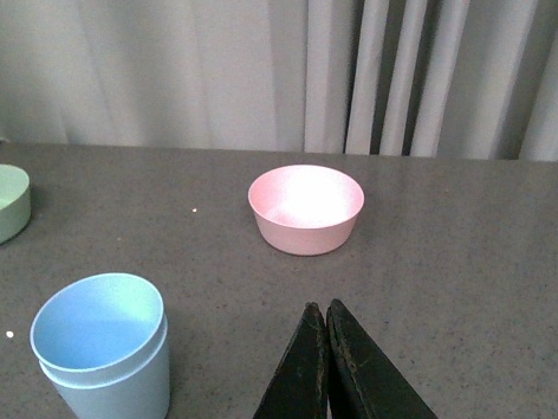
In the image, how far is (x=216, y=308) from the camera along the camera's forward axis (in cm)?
41.9

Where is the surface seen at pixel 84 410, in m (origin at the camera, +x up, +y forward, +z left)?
(-0.119, 0.279, 0.115)

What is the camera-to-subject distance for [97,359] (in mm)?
321

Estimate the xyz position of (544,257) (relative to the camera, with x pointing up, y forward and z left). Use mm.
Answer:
(-49, 476, -272)

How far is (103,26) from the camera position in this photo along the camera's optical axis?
598 mm

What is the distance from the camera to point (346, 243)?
1.635ft

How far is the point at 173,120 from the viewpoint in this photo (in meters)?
0.689

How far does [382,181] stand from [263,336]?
298 millimetres

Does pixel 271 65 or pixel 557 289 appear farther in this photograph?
pixel 271 65

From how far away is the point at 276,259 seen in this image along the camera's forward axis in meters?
0.476

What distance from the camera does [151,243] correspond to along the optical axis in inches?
19.71

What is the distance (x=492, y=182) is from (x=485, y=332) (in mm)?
273

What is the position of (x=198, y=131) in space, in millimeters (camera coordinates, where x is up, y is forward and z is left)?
(114, 692, 119)

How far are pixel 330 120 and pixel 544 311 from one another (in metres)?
0.353

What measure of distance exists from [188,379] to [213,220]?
0.691 feet

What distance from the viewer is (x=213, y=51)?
2.001ft

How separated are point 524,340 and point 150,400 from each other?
0.977ft

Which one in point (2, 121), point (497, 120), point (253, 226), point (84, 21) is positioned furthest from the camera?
point (2, 121)

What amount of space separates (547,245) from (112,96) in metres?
0.574

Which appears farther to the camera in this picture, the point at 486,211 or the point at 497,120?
the point at 497,120

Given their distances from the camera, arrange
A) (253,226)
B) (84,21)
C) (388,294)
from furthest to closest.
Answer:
(84,21) → (253,226) → (388,294)

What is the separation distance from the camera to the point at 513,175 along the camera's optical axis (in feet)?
2.033

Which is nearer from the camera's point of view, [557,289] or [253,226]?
[557,289]
